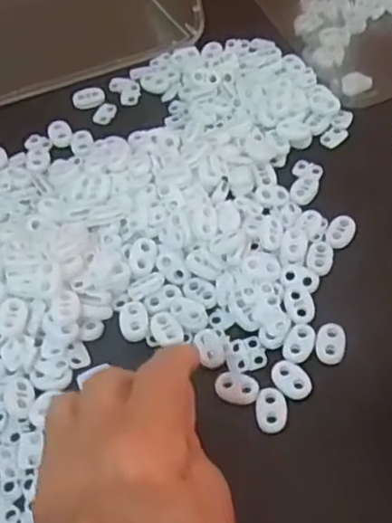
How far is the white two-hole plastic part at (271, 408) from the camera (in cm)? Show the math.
Edges: (271, 387), (271, 434)
True span ~ 2.3 cm
Span in pixels = 434 - 387 = 47 px
Focal length ~ 650 px
Distance = focal length * true span / span in pixels = 650 * 2.3 / 47 = 31.8 cm
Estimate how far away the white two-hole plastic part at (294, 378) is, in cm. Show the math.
Edges: (275, 363), (308, 396)
True span ~ 2.4 cm
Span in pixels = sqrt((308 - 275)**2 + (396 - 363)**2) = 47 px
Distance = focal length * true span / span in pixels = 650 * 2.4 / 47 = 33.2 cm
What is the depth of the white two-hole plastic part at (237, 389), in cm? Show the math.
Edges: (215, 388), (259, 389)
True span ~ 2.3 cm
Span in pixels = sqrt((259 - 215)**2 + (389 - 388)**2) = 44 px
Distance = focal length * true span / span in pixels = 650 * 2.3 / 44 = 34.0 cm
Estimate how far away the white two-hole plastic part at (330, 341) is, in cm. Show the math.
Edges: (330, 323), (330, 365)
True span ~ 2.3 cm
Span in pixels = 365 - 323 = 42 px
Distance = focal length * true span / span in pixels = 650 * 2.3 / 42 = 35.6 cm
